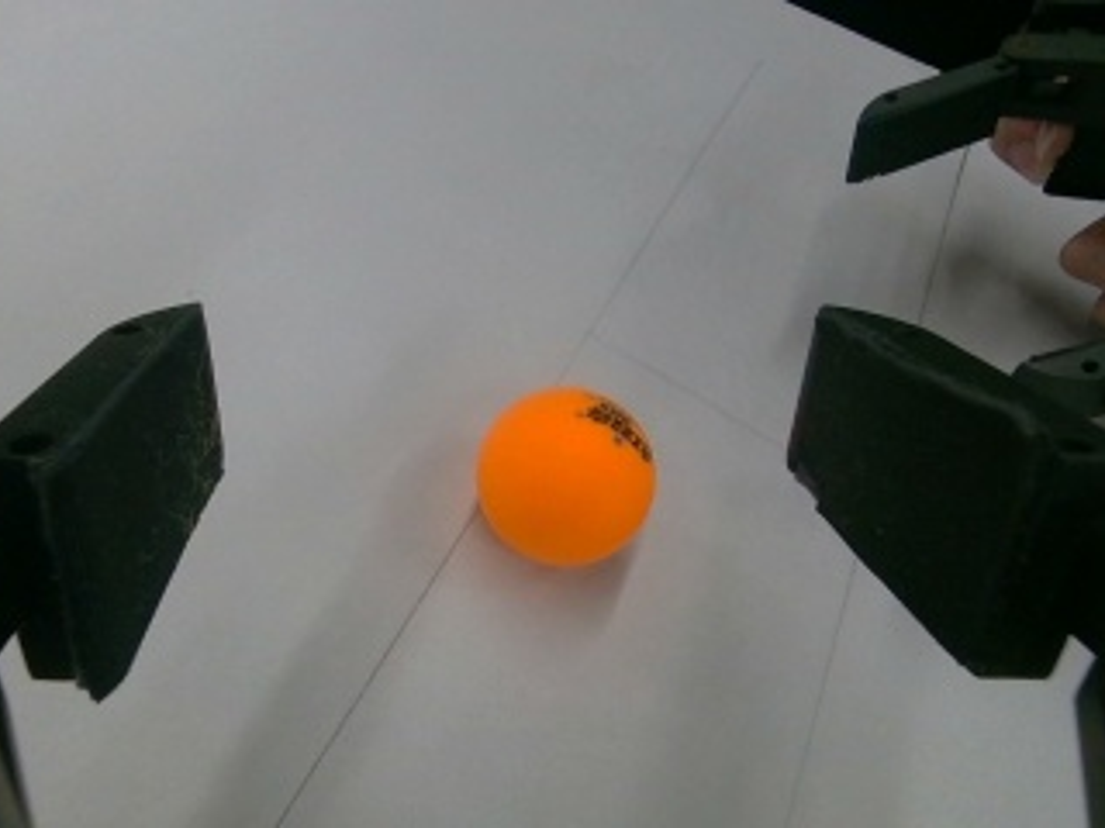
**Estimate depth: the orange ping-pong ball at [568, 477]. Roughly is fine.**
6 inches

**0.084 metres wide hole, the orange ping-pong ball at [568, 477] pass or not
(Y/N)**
Y

